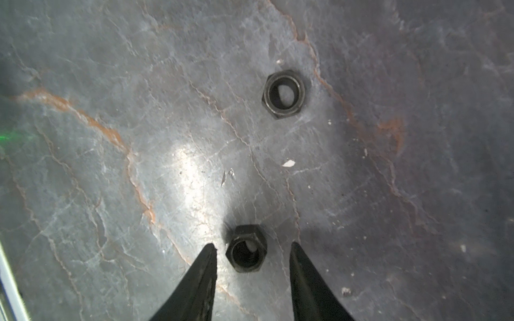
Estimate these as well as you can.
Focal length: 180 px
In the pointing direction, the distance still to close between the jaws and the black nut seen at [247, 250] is 1.1 centimetres.
